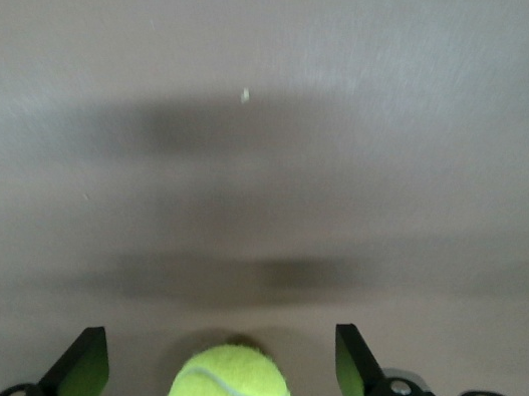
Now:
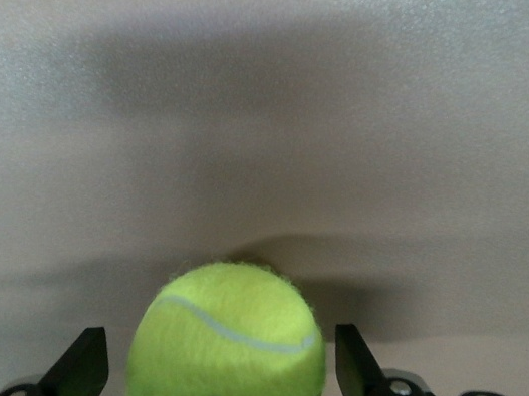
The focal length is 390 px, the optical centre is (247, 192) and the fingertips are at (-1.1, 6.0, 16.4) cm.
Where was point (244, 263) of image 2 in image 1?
[243, 346]
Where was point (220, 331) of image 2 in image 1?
[230, 392]
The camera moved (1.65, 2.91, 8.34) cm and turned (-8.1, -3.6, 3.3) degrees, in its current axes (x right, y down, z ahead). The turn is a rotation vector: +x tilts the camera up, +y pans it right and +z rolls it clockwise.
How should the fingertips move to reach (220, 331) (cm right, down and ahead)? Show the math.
Same point in image 1: (230, 392)
Lens distortion: small
With the camera's turn undone = (230, 392) rotated by (8.1, 3.6, -3.3) degrees = (264, 327)
Shift in x = 264 - 220 = 44 px
Pixels from centre = 264 - 247 = 17 px
Depth = (focal length * move right - pixels from centre * move ahead) / shift = (390 * 1.65 - 17 * 8.34) / 44 = (643.5 - 141.78) / 44 = 501.72 / 44 = 11.4 cm
Right of the camera = (x - centre x) * depth / focal length = (220 - 247) * 11.4 / 390 = -0.8 cm
Down from the camera = (y - centre y) * depth / focal length = (331 - 192) * 11.4 / 390 = 4.1 cm
Offset = (right, down, depth) - fingertips = (-0.8, 4.1, 11.4) - (-1.1, 6.0, 16.4) = (0.3, -1.9, -5.0) cm
Would closing now pinch that exact spot? no
